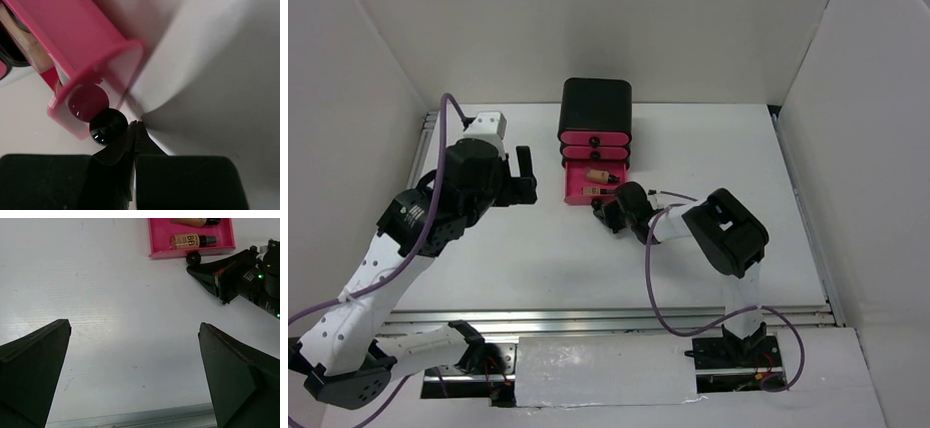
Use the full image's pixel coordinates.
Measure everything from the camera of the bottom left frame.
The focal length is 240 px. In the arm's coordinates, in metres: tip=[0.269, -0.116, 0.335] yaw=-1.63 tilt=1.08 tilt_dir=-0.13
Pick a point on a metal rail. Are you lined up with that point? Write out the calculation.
Metal rail: pixel (130, 423)
Spot straight below the gripper: (116, 340)
Error right in the image ≈ 0.030 m
Error up in the image ≈ -0.154 m
Image right, in the arm's axes = (cos(yaw), sin(yaw)) = (cos(-1.63), sin(-1.63)) = (-0.059, -0.998)
Image up, in the arm's axes = (-sin(yaw), cos(yaw)) = (0.998, -0.059)
Move = error right × image right + error up × image up = 0.030 × (-0.059, -0.998) + (-0.154) × (0.998, -0.059) = (-0.155, -0.021) m
Goal = tip + move = (0.269, -0.116) + (-0.155, -0.021) = (0.114, -0.137) m
Distance to move = √((-0.155)² + (-0.021)²) = 0.156 m
Lined up (within 0.02 m)? 0.156 ≥ 0.02, so no
